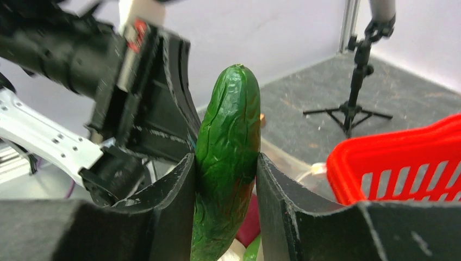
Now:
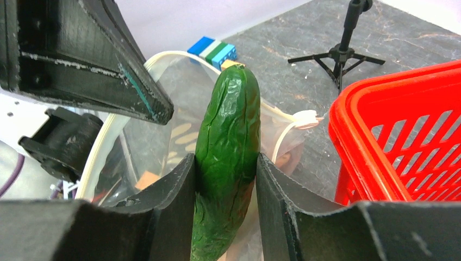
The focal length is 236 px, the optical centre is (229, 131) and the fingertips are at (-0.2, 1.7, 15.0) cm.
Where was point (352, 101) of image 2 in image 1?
[343, 154]
